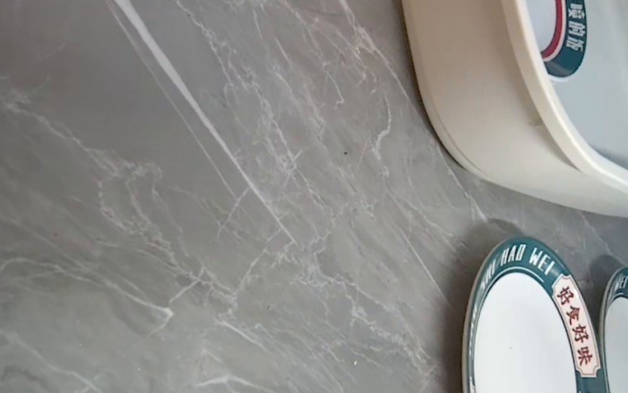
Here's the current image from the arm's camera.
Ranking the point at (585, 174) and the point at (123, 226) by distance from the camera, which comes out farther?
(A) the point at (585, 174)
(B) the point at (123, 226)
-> (A)
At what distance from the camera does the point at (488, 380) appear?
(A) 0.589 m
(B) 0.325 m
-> (B)
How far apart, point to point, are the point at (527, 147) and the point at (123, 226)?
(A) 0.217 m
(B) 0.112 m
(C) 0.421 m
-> (A)
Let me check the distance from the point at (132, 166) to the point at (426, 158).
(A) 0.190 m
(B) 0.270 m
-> (A)
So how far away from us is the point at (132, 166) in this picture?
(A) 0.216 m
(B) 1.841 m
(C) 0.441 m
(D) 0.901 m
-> (A)
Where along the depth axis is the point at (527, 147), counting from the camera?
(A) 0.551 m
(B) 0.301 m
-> (B)
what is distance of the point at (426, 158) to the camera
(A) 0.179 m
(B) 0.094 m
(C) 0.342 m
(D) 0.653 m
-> (C)
